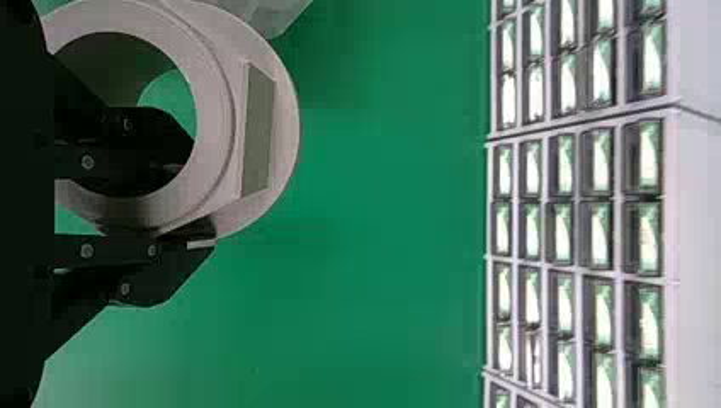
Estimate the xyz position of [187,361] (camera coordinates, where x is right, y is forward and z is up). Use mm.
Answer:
(-161, 336, -142)

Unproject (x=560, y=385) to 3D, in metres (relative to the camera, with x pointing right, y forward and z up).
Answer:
(0.233, 0.427, -0.209)

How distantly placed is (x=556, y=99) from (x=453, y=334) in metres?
0.329

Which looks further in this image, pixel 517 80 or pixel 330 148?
pixel 517 80

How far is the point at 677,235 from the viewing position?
1.147 ft

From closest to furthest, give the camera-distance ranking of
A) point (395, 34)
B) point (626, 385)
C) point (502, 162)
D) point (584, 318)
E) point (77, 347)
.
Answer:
point (77, 347)
point (626, 385)
point (584, 318)
point (395, 34)
point (502, 162)

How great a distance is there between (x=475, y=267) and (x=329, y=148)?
0.273 m

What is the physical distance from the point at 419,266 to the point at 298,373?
0.192 meters

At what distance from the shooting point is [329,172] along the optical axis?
0.408 metres

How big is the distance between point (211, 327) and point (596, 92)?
0.465 metres

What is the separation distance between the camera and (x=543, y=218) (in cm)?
44.7

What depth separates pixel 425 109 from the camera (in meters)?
0.478

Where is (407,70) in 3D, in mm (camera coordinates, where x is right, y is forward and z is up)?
(57, 463, 173)

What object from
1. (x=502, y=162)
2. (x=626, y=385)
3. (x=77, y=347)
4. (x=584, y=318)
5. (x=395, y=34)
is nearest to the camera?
(x=77, y=347)

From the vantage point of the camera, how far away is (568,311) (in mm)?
420

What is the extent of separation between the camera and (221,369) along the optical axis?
350 millimetres

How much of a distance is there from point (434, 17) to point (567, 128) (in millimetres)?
223

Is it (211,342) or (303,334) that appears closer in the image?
(211,342)

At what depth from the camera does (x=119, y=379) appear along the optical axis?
310 mm

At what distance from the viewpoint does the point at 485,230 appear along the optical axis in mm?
528

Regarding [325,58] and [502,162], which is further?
[502,162]

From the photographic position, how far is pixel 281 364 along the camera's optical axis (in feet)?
1.246

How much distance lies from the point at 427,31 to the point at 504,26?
0.119m
